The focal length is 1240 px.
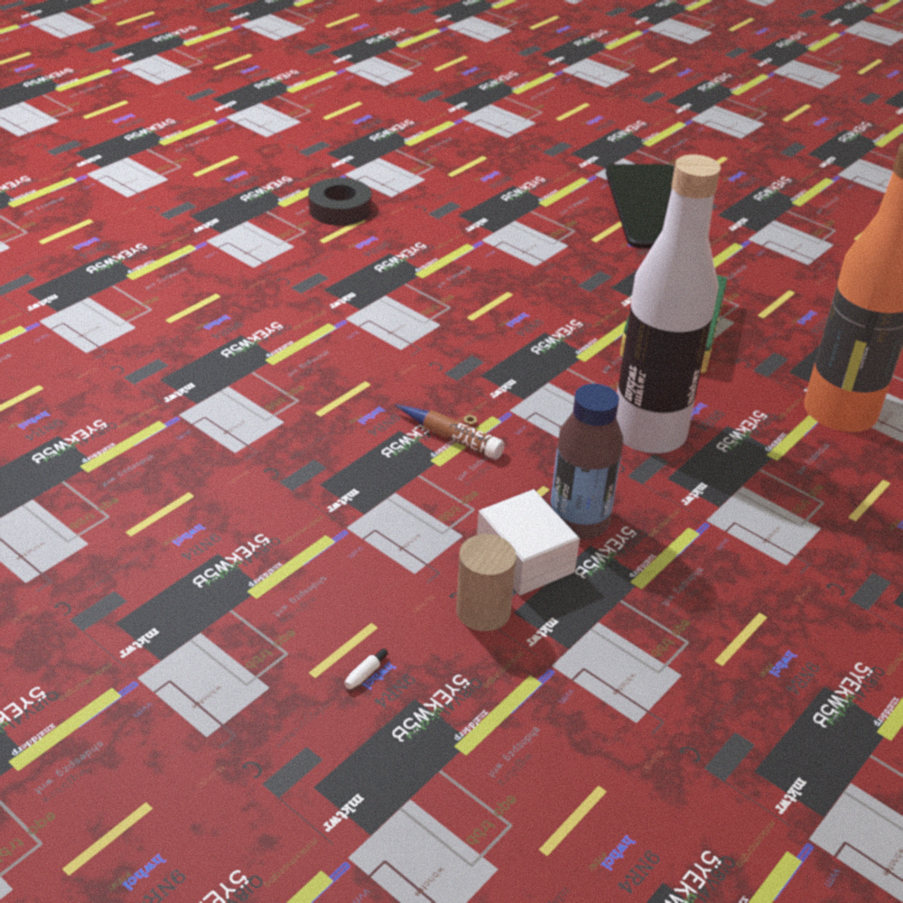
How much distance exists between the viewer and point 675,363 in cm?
90.7

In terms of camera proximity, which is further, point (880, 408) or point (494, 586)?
point (880, 408)

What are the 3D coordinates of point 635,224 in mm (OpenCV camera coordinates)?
(180, -223, 1213)

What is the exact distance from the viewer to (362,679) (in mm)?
777

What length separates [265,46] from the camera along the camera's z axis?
1526 mm

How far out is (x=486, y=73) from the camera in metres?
1.489

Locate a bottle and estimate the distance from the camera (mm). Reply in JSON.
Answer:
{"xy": [588, 461], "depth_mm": 839}

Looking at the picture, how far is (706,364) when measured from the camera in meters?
1.037

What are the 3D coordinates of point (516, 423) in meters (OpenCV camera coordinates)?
(0.051, -0.023, 0.985)

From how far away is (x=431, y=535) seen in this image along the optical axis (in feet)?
2.901

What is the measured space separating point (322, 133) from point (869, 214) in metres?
0.585

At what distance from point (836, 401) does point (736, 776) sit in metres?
0.360

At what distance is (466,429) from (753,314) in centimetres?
32.5

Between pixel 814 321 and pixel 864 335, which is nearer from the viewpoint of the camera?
pixel 864 335

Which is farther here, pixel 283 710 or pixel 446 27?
pixel 446 27

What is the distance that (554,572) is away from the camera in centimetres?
84.8

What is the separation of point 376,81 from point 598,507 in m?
0.783

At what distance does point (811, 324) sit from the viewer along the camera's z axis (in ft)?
3.629
